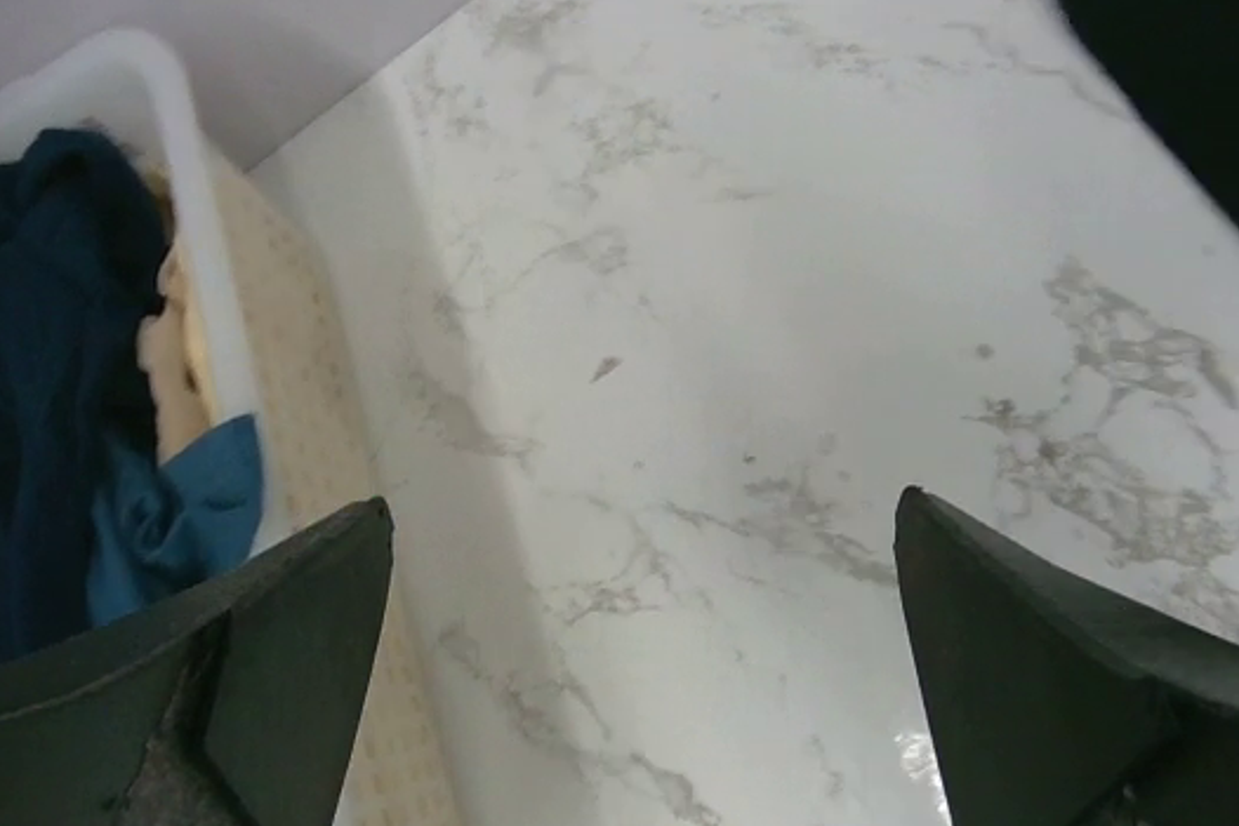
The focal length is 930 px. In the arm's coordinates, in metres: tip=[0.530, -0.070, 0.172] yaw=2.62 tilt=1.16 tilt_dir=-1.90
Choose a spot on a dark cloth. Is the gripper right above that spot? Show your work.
Dark cloth: pixel (1235, 12)
Where the gripper would land: (847, 566)
Offset right in the image ~ 0.125 m
Offset up in the image ~ 0.155 m
Image right, in the arm's axes = (cos(yaw), sin(yaw)) = (cos(2.62), sin(2.62)) = (-0.867, 0.498)
Image up, in the arm's axes = (-sin(yaw), cos(yaw)) = (-0.498, -0.867)
Move = offset right * image right + offset up * image up = 0.125 * (-0.867, 0.498) + 0.155 * (-0.498, -0.867) = (-0.186, -0.072) m
New position = tip + move = (0.530, -0.070) + (-0.186, -0.072) = (0.344, -0.142) m
Length of the move = sqrt((-0.186)**2 + (-0.072)**2) = 0.199 m
Lined up (within 0.02 m)? 0.199 >= 0.02, so no
